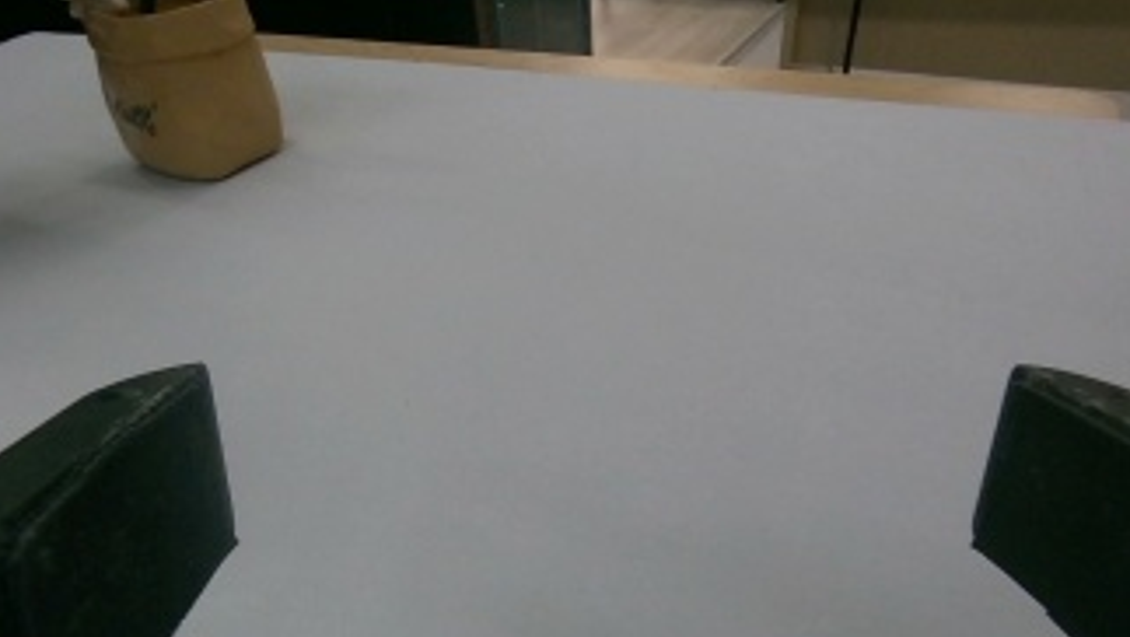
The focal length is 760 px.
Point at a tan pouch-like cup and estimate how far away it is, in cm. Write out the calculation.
Position in the image: (183, 75)
Opposite edges: (111, 107), (263, 65)
Size in the image = √((263 - 111)² + (107 - 65)²) = 158 px
True size ≈ 7.5 cm
Distance from the camera = focal length · true size / size in the image = 760 · 7.5 / 158 = 36.1 cm
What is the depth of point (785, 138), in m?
0.364
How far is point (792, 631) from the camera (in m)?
0.166
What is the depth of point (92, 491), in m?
0.065
